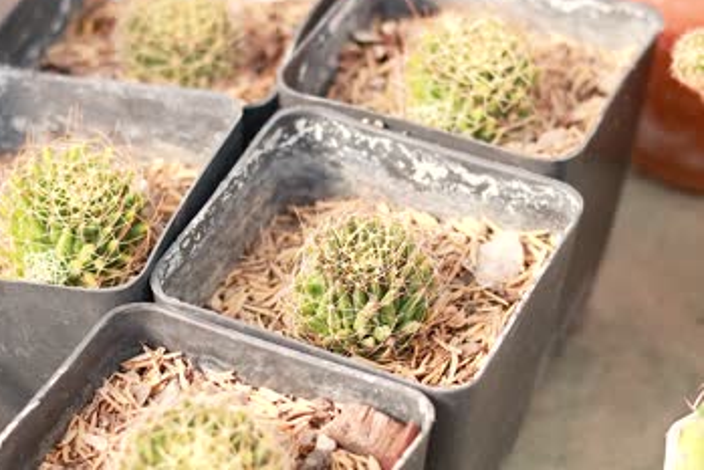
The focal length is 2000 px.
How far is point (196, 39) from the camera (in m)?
0.566
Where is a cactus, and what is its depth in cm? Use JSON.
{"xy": [69, 216], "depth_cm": 48.4}
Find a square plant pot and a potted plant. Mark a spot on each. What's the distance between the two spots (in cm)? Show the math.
Square plant pot: pixel (521, 5), depth ≈ 57.4 cm
Potted plant: pixel (515, 77), depth ≈ 52.8 cm
Gap in the image plane ≈ 2.5 cm
Depth gap = 57.4 - 52.8 = 4.6 cm
Total distance = √(gap in the image plane² + depth gap²) = √(2.5² + 4.6²) = 5.2 cm
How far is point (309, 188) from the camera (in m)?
0.524
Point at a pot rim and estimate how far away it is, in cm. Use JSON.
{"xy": [408, 142], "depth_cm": 50.6}
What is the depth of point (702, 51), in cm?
50.9
